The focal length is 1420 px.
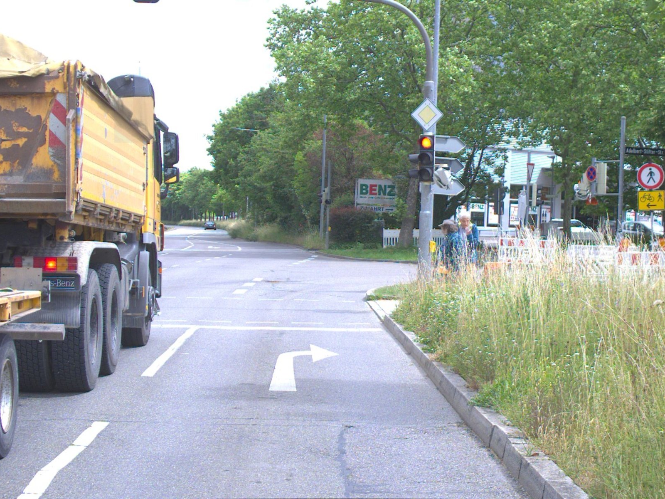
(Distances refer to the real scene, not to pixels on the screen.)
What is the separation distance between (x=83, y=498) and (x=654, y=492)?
312 centimetres

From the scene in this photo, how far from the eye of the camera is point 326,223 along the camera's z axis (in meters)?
79.1

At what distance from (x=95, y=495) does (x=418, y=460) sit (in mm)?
2273

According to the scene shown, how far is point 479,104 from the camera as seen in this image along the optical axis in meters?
56.9

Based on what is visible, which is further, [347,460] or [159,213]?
[159,213]

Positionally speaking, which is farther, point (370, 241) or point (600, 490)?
point (370, 241)

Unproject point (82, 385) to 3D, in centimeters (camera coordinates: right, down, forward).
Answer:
(-213, 115, 1212)

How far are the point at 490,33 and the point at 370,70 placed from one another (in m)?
5.67

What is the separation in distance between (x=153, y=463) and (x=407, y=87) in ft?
169

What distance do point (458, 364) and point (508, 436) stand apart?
4.61 meters

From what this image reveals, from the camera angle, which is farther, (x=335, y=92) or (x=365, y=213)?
(x=365, y=213)

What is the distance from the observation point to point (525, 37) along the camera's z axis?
216 ft

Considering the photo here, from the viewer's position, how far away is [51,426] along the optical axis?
34.5 feet

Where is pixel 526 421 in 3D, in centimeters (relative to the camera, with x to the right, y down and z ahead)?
(132, 116, 969)

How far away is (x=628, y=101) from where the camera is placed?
50.3 meters

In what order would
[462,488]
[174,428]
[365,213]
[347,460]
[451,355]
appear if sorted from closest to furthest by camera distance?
1. [462,488]
2. [347,460]
3. [174,428]
4. [451,355]
5. [365,213]

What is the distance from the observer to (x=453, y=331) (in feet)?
51.2

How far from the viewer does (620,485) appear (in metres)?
6.70

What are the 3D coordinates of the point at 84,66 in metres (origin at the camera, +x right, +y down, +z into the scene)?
(-1.94, -1.42, 11.14)

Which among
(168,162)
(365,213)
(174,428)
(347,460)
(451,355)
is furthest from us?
(365,213)

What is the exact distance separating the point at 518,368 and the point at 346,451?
218 centimetres

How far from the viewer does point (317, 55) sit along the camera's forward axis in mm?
58572

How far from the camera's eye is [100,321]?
486 inches
